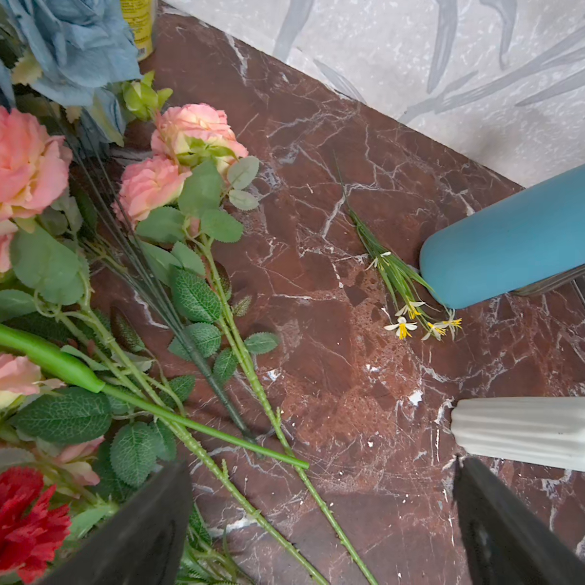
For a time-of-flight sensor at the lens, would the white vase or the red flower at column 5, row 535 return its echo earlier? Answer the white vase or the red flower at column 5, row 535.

the red flower

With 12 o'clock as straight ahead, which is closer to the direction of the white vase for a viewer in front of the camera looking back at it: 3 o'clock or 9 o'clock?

9 o'clock

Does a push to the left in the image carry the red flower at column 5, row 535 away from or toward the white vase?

away from

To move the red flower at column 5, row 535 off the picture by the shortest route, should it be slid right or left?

left

